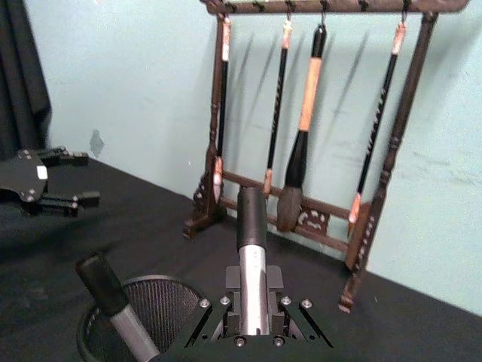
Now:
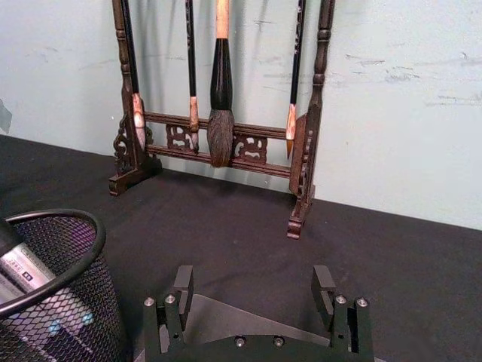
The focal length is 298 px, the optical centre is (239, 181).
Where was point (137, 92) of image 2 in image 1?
[220, 155]
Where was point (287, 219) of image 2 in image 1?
[340, 291]
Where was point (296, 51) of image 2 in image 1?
[368, 152]
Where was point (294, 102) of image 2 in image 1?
[360, 190]
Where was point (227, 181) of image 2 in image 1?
[284, 238]
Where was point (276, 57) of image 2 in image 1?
[347, 142]
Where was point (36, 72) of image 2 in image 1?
[132, 115]
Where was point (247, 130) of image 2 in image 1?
[313, 205]
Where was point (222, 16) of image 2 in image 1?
[307, 114]
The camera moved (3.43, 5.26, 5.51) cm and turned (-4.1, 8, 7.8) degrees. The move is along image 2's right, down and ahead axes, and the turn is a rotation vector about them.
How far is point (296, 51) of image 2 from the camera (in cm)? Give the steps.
Same point in image 1: (368, 152)
Lens distortion: small
Corrected for the turn = (368, 152) rotated by (4.1, -8, -7.8) degrees = (316, 118)
Disparity in y = 118 − 51 = 67 px
Pixels from centre = 118 − 181 = -63 px
Depth = (focal length × move down − pixels from centre × move ahead) ÷ disparity = (298 × 5.26 − (-63) × 5.51) ÷ 67 = (1567.48 − (-347.13)) ÷ 67 = 1914.61 ÷ 67 = 28.6 cm
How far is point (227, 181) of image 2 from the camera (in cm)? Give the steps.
Same point in image 1: (284, 238)
Lens distortion: small
Corrected for the turn = (284, 238) rotated by (4.1, -8, -7.8) degrees = (248, 212)
Disparity in y = 212 − 181 = 31 px
Pixels from centre = 212 − 181 = 31 px
Depth = (focal length × move down − pixels from centre × move ahead) ÷ disparity = (298 × 5.26 − 31 × 5.51) ÷ 31 = (1567.48 − 170.81) ÷ 31 = 1396.67 ÷ 31 = 45.1 cm
